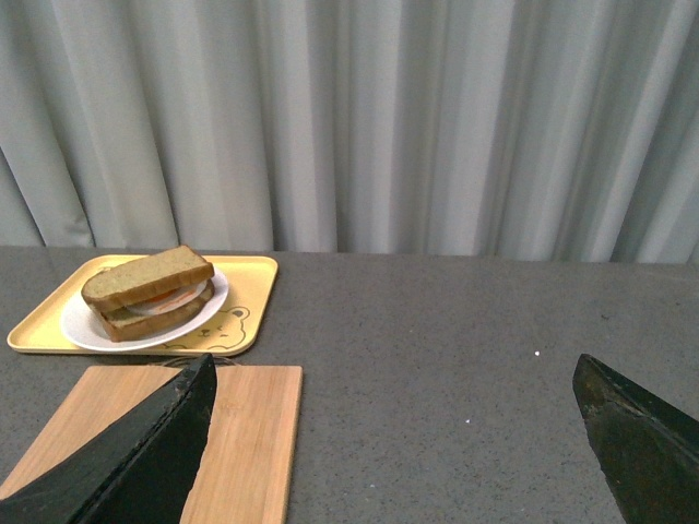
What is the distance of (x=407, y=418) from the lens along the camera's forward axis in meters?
0.438

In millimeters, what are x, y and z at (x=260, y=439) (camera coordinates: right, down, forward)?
(-82, 158, 397)

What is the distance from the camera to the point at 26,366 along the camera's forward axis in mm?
509

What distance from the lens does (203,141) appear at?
0.648 meters

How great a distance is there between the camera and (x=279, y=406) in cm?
43.1

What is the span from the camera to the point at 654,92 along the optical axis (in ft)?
1.939

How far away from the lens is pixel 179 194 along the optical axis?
71.6cm

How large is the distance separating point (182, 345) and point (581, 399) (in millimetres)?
512

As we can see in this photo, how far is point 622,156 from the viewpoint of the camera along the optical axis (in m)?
0.645

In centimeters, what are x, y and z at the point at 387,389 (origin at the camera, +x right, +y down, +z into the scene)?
(4.0, 13.3, 47.3)

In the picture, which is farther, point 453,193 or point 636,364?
point 453,193

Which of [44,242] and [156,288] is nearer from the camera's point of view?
[156,288]

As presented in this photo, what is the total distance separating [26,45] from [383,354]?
0.651 m

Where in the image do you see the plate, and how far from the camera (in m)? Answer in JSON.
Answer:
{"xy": [80, 329], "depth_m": 0.524}

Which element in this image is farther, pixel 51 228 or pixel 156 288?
pixel 51 228

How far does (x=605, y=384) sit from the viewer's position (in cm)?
8.9

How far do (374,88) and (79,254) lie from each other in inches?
22.14

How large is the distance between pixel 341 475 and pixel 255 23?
0.576 meters
